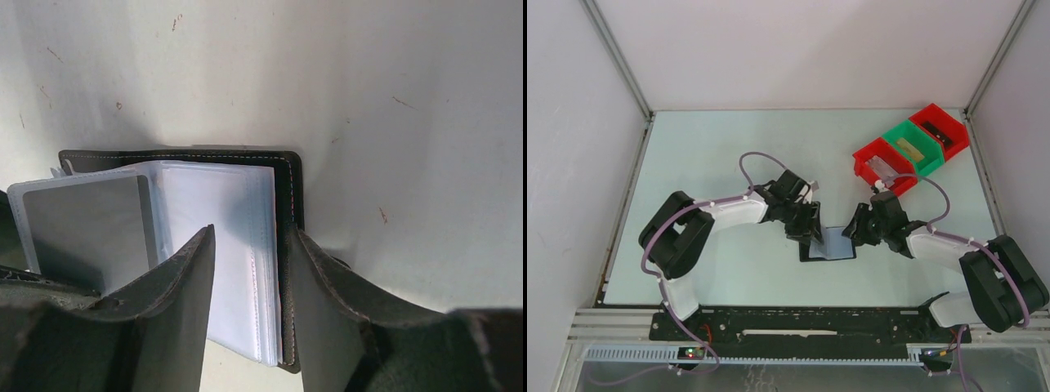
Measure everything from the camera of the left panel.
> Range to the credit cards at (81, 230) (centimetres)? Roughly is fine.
The camera is 16 cm from the credit cards at (81, 230).
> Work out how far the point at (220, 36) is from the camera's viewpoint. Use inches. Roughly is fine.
6 in from the camera.
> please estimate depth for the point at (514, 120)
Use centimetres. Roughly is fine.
The point at (514, 120) sits about 10 cm away.
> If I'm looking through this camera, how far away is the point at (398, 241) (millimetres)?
Somewhere near 133 mm.
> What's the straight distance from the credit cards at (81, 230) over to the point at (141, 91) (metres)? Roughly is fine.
Estimated: 0.07 m.
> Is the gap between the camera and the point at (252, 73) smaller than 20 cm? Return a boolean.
True
